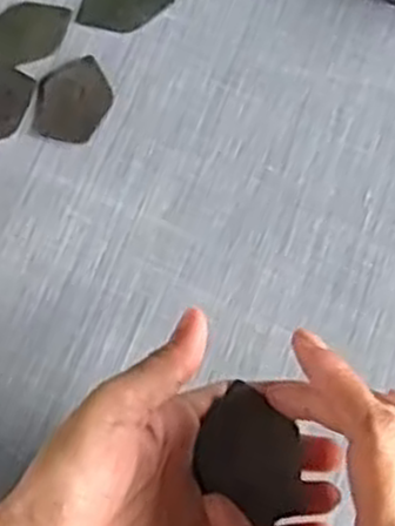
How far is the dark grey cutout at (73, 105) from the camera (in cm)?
51.1
